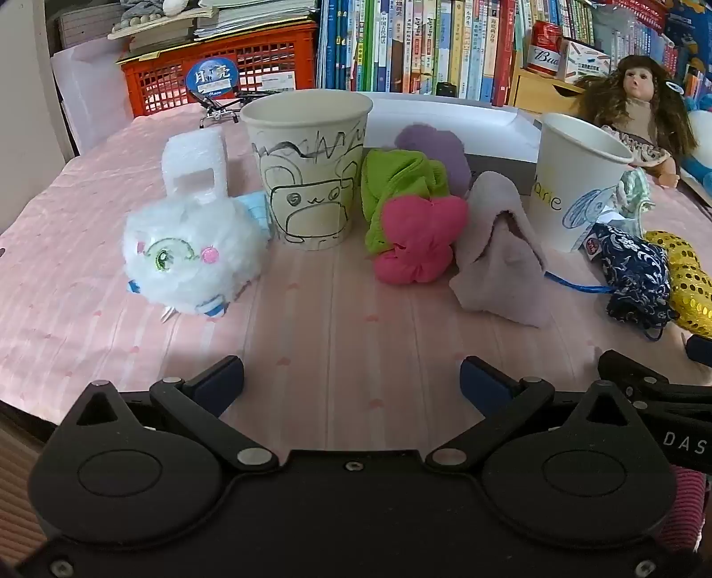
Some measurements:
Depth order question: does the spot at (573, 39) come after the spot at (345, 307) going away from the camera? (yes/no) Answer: yes
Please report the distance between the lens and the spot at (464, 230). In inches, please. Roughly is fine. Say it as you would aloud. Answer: seven inches
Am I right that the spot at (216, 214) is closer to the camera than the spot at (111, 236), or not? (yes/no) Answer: yes
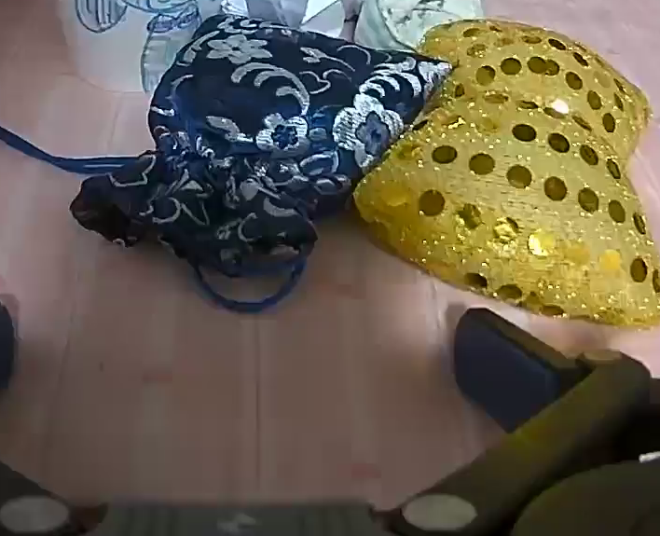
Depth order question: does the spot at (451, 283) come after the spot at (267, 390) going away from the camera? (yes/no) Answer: yes
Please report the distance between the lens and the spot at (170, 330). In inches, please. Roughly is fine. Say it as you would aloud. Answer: six inches
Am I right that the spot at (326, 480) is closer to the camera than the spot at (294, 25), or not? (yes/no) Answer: yes
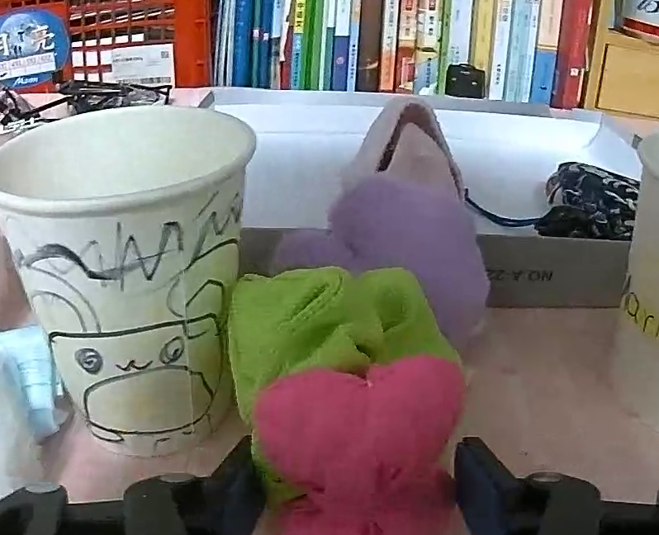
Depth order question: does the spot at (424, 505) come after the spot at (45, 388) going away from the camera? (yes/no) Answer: no
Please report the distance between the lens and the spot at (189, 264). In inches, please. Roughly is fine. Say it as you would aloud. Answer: six inches
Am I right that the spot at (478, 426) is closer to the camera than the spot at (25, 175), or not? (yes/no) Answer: no
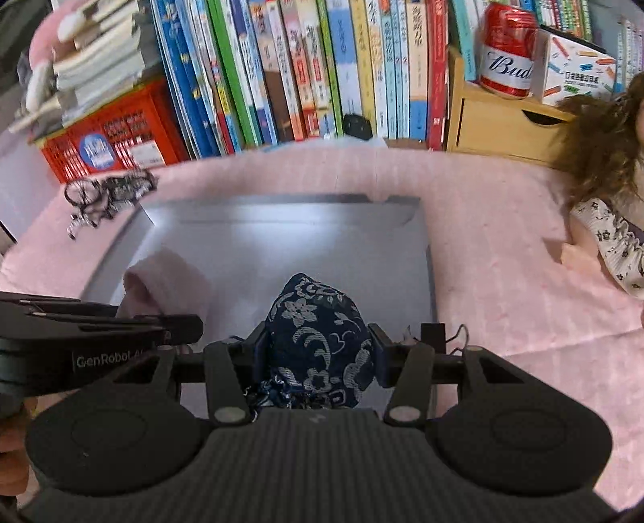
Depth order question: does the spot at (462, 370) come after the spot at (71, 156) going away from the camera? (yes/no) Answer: no
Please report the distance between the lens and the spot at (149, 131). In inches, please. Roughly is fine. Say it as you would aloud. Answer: fourteen inches
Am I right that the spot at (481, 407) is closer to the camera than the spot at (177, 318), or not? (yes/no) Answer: yes
